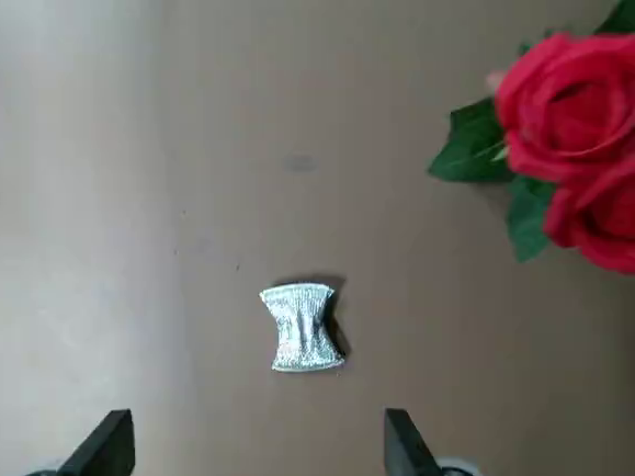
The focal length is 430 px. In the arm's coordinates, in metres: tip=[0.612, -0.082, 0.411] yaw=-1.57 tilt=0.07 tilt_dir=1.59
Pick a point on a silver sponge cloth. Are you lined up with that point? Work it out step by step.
Silver sponge cloth: pixel (297, 304)
Where the gripper would land: (303, 270)
Offset right in the picture ≈ -0.007 m
Offset up in the picture ≈ -0.040 m
Picture right, in the arm's axes = (cos(yaw), sin(yaw)) = (cos(-1.57), sin(-1.57)) = (0.001, -1.000)
Picture up, in the arm's axes = (-sin(yaw), cos(yaw)) = (1.000, 0.001)
Move = offset right × picture right + offset up × picture up = -0.007 × (0.001, -1.000) + (-0.040) × (1.000, 0.001) = (-0.040, 0.007) m
Goal = tip + move = (0.612, -0.082) + (-0.040, 0.007) = (0.572, -0.075) m
Distance to move = √((-0.040)² + 0.007²) = 0.041 m
Lined up (within 0.02 m)? 0.041 ≥ 0.02, so no
